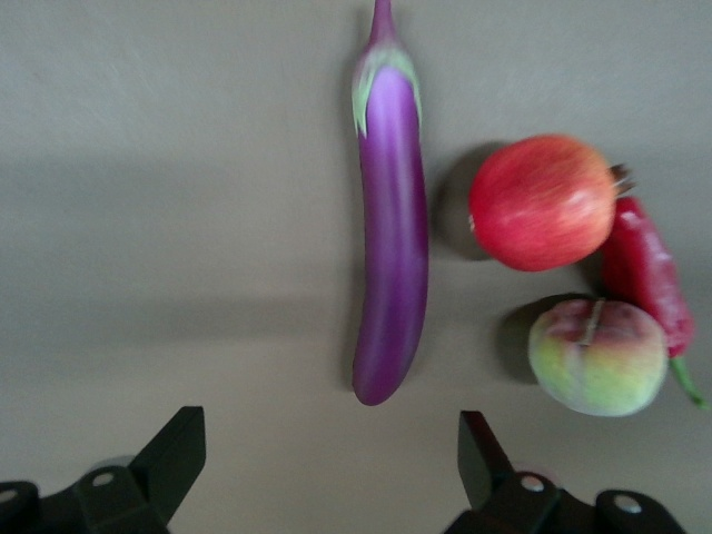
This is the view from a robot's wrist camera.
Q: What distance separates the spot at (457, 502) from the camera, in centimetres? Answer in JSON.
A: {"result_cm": 37.0}
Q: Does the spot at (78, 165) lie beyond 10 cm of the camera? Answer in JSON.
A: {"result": true}
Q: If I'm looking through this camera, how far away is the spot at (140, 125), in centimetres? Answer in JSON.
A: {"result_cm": 25.9}
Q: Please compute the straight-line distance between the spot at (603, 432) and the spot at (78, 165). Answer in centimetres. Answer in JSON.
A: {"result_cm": 43.9}
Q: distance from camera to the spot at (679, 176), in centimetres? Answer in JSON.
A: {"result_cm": 29.8}
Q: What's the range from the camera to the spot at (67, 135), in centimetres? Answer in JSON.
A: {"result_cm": 25.7}
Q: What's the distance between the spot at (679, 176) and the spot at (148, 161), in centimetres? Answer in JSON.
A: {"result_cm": 35.5}
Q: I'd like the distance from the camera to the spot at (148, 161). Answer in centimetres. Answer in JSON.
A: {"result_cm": 26.5}
